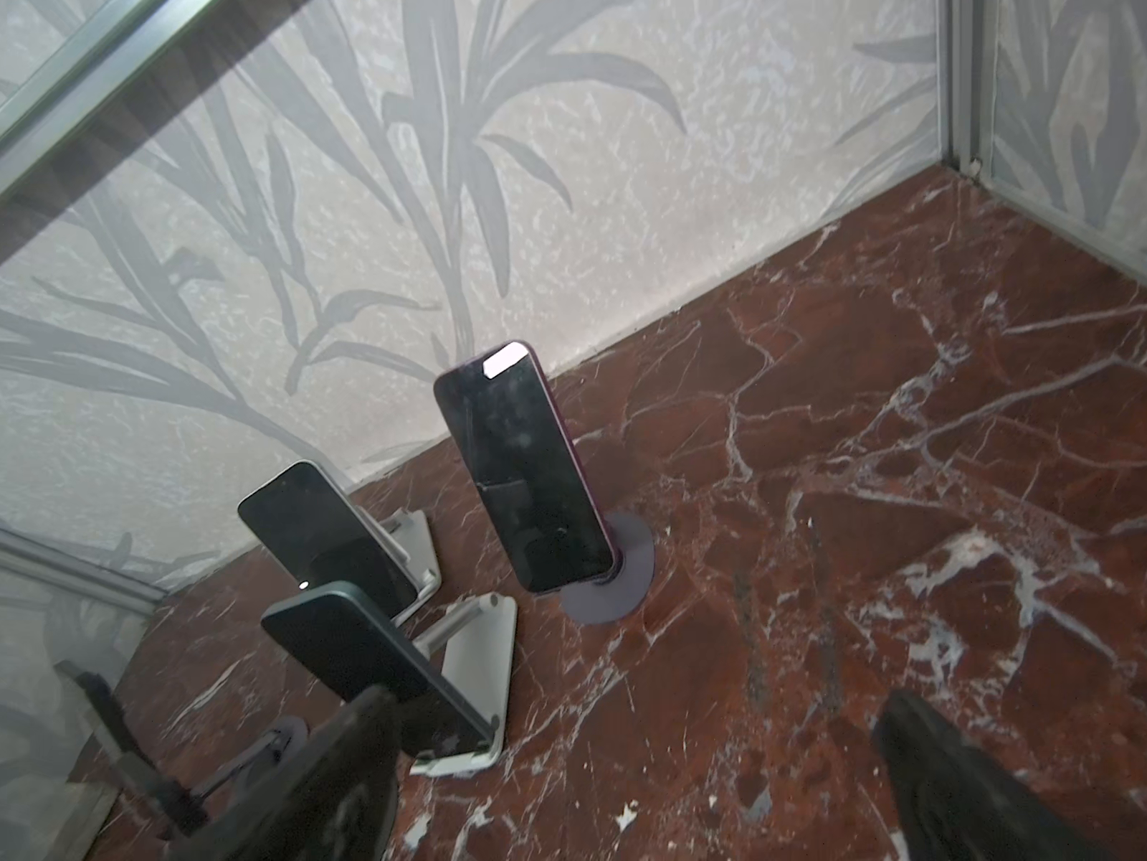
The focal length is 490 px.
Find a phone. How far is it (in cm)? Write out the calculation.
Position in the image: (494, 396)
Edge pixels: (476, 358), (579, 581)
Size in the image = sqrt((579 - 476)^2 + (581 - 358)^2) = 246 px
True size ≈ 14.5 cm
Depth = focal length * true size / size in the image = 490 * 14.5 / 246 = 28.9 cm
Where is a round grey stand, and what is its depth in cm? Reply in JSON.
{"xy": [594, 602], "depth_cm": 36.1}
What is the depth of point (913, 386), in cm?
34.1
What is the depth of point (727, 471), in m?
0.372
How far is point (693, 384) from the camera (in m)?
0.445
